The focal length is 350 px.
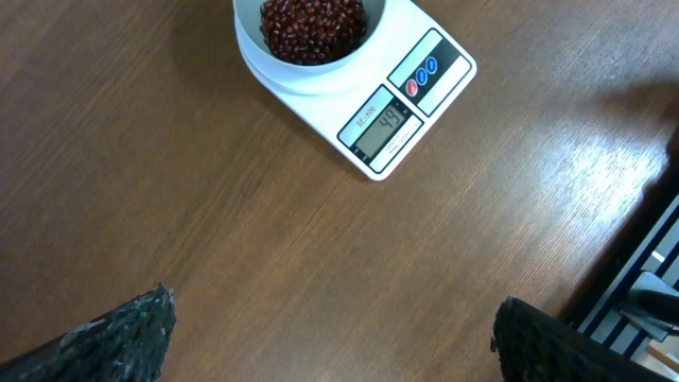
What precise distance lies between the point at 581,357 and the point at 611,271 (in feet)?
1.13

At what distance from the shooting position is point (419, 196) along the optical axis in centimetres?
34.4

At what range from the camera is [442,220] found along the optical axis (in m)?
0.34

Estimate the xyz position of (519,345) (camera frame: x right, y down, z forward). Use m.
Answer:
(0.045, 0.039, 0.086)

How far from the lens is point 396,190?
0.34 metres

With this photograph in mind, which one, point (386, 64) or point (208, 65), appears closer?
point (386, 64)

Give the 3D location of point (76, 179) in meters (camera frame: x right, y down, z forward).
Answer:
(-0.270, -0.012, 0.349)

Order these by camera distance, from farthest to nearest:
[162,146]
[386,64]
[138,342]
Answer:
[162,146] > [386,64] > [138,342]

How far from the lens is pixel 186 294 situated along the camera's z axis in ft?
1.12

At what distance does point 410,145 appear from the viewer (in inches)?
13.03

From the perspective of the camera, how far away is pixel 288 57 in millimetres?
301

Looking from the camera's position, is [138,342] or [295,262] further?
[295,262]

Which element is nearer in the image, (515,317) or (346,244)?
(515,317)

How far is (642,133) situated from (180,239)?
0.48 meters

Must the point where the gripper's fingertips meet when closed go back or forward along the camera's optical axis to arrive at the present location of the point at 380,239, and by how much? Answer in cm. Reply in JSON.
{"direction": "forward", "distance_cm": 24.7}

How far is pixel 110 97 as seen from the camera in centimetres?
35.2

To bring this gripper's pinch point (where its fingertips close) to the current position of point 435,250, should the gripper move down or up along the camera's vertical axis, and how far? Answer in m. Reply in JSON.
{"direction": "down", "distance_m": 0.025}

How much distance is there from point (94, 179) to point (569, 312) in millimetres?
496

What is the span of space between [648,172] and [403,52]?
0.28 metres

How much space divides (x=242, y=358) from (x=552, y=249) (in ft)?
1.07

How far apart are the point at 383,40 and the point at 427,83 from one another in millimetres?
57

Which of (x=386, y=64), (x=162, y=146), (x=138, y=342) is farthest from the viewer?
(x=162, y=146)

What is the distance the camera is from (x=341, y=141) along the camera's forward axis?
32.5 centimetres

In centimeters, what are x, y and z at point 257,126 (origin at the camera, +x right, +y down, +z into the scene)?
(-8.4, -6.6, 34.9)

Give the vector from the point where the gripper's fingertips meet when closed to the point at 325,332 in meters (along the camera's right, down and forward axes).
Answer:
(-0.014, 0.105, 0.244)

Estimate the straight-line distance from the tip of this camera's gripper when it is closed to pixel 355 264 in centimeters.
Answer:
25.0

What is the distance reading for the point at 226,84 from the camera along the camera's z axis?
1.152 ft
